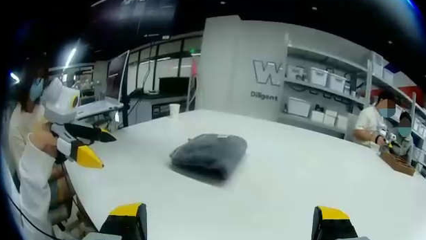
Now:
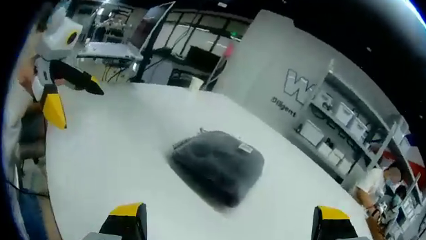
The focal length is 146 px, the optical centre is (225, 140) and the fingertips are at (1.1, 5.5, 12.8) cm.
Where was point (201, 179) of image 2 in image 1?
[196, 168]
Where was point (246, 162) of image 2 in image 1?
[228, 145]
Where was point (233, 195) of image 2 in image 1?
[221, 169]
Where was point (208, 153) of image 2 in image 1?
[195, 149]
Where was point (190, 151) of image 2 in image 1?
[182, 153]
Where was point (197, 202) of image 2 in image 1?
[197, 186]
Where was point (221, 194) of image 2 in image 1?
[212, 172]
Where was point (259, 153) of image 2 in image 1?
[237, 137]
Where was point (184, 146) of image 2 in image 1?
[177, 152]
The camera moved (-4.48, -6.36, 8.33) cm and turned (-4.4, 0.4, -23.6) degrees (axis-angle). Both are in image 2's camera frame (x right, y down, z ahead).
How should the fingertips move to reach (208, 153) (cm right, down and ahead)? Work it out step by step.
Same point in image 1: (195, 149)
Lens distortion: small
Corrected for the turn = (195, 149) rotated by (4.4, -0.4, 23.6) degrees = (195, 125)
Shift in y = 125 - 153 = -28 px
Pixels from centre = 125 - 140 = -15 px
Depth = (focal length * move down - pixels from centre * move ahead) / shift = (146 * (-6.36) - (-15) * 8.33) / (-28) = (-928.56 - (-124.95)) / (-28) = -803.61 / (-28) = 28.7 cm
Right of the camera = (x - centre x) * depth / focal length = (208 - 225) * 28.7 / 146 = -3.3 cm
Down from the camera = (y - centre y) * depth / focal length = (153 - 140) * 28.7 / 146 = 2.6 cm
From the fingertips = (right, down, depth) - fingertips = (-3.3, 2.6, 28.7) - (1.1, 5.5, 12.8) = (-4.4, -2.9, 15.9) cm
If I closed now, would that point be between the fingertips? no
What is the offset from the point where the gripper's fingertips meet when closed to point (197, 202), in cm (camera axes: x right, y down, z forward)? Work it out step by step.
Same point in image 1: (197, 186)
Lens distortion: too large to triangulate
Depth by eye ~ 23.4 cm
Right of the camera ~ -4.8 cm
Down from the camera ~ 10.8 cm
From the fingertips = (right, down, depth) - fingertips = (-4.8, 10.8, 23.4) - (1.1, 5.5, 12.8) = (-5.9, 5.3, 10.6) cm
If I closed now, would that point be between the fingertips? no
